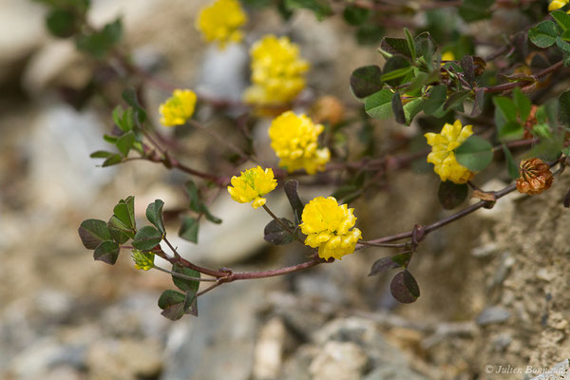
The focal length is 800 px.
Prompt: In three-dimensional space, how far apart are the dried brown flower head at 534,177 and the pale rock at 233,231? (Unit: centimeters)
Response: 12.9

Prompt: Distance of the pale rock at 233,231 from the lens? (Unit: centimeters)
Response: 26.8

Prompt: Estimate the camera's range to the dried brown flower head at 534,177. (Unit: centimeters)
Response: 15.9

